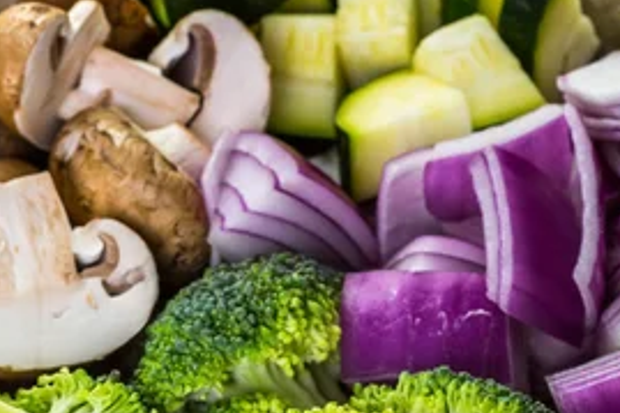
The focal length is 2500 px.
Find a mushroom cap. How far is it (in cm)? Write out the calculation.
Location: (132, 190)
Opposite edges: (63, 128), (206, 264)
Size in pixels = sqrt((206 - 63)**2 + (264 - 128)**2) = 197 px
True size ~ 4.1 cm
Distance from the camera = focal length * true size / size in pixels = 2500 * 4.1 / 197 = 52.0 cm
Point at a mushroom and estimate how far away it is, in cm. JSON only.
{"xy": [33, 282], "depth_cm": 50.9}
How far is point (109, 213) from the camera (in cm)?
52.2
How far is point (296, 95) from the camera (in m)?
0.563
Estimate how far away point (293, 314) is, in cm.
48.1
